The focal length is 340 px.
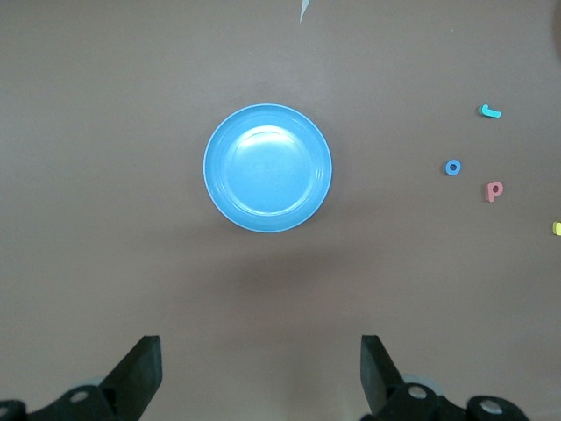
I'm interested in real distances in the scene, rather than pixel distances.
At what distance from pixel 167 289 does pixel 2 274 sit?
27.8 cm

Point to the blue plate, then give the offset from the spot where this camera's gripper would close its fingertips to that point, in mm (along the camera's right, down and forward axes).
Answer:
(268, 167), offset (-13, -136, 377)

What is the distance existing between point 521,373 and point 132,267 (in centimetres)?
73.2

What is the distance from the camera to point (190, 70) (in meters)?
0.514

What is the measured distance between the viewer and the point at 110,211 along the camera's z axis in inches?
21.77

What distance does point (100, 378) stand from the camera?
0.611 meters

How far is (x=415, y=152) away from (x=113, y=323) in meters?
0.590

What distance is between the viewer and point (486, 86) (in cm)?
53.0

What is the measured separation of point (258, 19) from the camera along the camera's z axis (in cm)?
50.2

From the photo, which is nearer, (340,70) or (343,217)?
(340,70)

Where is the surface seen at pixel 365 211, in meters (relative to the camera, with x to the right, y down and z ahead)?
(0.136, -0.004, 0.565)

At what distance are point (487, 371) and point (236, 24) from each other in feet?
2.436

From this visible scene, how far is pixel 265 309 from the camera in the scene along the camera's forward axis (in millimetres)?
592

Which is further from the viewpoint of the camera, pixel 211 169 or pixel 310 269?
pixel 310 269

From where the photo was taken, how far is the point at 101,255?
56.7 cm

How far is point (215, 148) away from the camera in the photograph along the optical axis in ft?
1.714

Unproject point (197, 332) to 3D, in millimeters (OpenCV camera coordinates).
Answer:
(-151, 209, 597)
